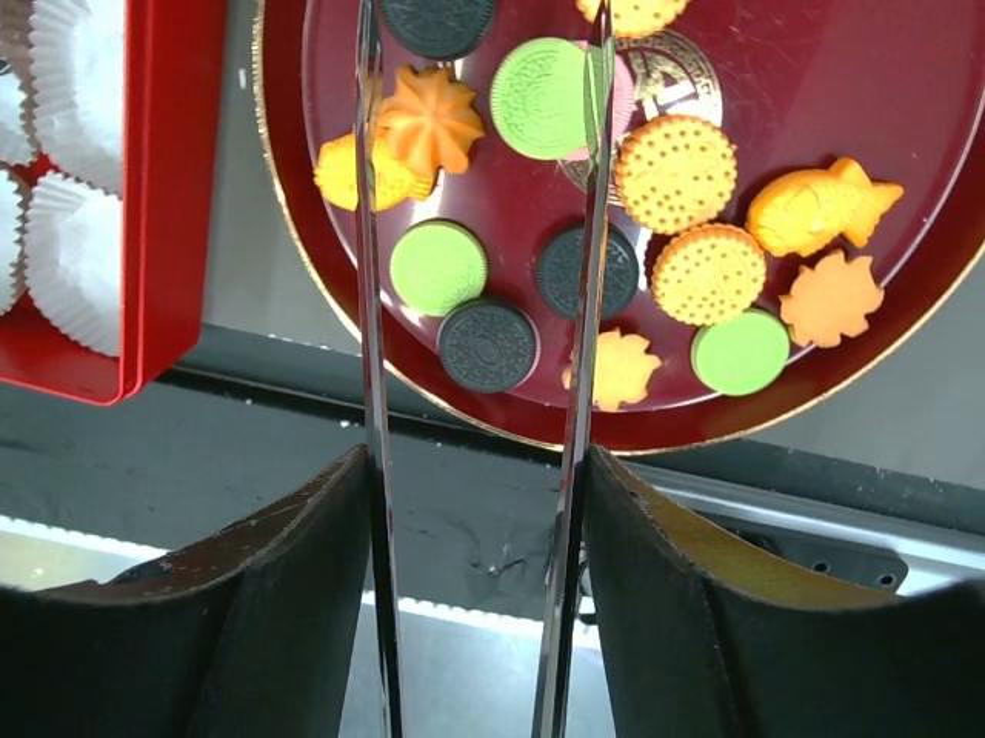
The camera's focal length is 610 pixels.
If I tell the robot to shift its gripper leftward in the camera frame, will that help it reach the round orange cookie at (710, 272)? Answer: No.
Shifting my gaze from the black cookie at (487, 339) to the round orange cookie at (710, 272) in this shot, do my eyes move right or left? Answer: Right.
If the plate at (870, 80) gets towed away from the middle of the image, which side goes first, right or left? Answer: Right.
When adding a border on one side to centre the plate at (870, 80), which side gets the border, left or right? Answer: Right.
